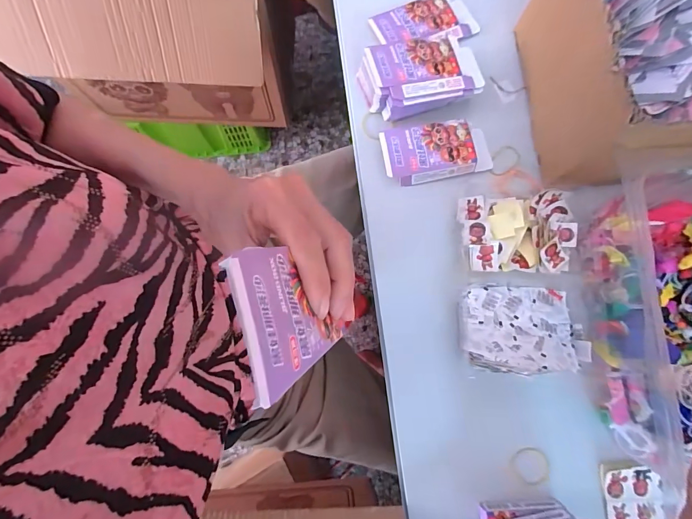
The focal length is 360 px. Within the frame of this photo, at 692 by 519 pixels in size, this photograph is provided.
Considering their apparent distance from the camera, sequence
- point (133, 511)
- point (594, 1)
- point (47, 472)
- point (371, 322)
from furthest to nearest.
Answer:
point (371, 322)
point (594, 1)
point (133, 511)
point (47, 472)

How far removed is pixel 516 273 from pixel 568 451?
21.8cm

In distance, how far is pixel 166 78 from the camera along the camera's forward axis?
663mm

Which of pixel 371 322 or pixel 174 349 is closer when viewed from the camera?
pixel 174 349

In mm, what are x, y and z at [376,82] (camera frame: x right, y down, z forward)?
(39, -229, 464)

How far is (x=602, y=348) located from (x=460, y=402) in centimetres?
18.5

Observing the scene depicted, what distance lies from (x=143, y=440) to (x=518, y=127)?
0.56 meters

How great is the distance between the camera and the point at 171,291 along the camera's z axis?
28.4cm

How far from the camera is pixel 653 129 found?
0.35m

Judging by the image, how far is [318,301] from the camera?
0.677 feet

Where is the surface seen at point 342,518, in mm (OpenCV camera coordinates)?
(-4, 293, 406)

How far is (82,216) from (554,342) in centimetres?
47.9

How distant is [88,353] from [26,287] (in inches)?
2.11

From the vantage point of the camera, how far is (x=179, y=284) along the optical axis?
293 mm

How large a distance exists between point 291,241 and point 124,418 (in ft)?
0.50

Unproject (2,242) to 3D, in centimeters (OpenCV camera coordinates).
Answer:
(-18.2, -0.9, 19.1)

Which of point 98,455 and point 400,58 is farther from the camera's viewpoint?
point 400,58

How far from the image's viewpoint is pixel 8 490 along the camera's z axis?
168 millimetres

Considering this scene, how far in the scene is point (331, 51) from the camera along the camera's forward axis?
1.32 metres

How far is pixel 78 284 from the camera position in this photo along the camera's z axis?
0.726 feet

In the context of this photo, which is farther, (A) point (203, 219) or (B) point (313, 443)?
(B) point (313, 443)

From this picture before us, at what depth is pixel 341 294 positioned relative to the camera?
0.731 ft

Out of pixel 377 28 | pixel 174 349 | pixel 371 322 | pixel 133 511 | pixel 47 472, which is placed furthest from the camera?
pixel 371 322
